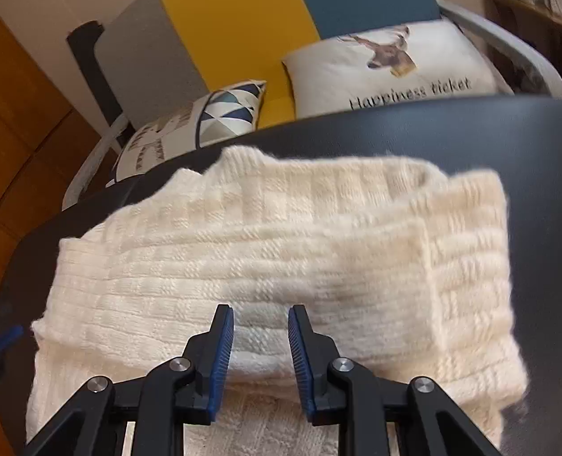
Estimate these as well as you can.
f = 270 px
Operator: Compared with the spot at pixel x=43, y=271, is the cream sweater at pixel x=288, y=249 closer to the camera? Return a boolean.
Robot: true
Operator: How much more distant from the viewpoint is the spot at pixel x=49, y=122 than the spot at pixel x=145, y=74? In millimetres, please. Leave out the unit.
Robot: 206
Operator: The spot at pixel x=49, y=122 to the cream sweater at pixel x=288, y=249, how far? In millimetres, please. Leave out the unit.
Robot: 1546
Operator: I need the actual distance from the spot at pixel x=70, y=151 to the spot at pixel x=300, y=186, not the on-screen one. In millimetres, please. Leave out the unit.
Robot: 1496
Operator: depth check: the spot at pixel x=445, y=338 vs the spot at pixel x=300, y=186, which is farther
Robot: spot at pixel x=300, y=186
